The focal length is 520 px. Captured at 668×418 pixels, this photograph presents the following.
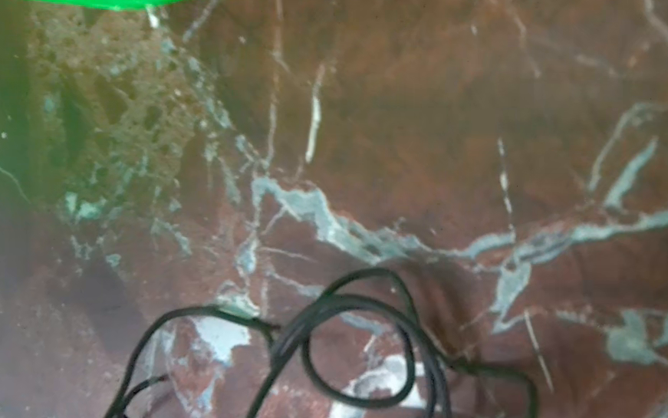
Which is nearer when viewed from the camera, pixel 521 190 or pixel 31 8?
pixel 521 190

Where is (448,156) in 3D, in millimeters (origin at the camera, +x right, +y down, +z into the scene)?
(23, -10, 102)

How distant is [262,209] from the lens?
0.13m

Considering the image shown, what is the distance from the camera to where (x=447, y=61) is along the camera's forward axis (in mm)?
103

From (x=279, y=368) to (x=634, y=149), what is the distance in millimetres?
89

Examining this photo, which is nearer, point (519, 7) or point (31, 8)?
point (519, 7)

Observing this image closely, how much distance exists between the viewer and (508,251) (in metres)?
0.09

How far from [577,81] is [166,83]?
10.9 cm

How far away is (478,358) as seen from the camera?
0.10 meters

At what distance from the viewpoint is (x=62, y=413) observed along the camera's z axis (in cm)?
18.1

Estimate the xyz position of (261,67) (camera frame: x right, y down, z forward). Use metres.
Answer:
(-0.015, -0.031, 0.133)

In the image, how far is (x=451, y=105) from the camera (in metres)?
0.10

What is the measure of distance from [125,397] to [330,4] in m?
0.12

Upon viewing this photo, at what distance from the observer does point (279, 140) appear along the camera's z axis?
5.08 inches

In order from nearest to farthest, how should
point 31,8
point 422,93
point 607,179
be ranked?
point 607,179, point 422,93, point 31,8

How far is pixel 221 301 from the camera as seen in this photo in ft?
0.46

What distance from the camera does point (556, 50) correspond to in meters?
0.09

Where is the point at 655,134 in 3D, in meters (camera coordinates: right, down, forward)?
(0.053, -0.012, 0.078)

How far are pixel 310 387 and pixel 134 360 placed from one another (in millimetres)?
61

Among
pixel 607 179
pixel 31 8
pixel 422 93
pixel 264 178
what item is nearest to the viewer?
pixel 607 179

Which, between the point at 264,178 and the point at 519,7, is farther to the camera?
the point at 264,178

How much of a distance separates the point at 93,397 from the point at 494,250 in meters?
0.13

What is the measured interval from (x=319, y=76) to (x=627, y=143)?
0.07m
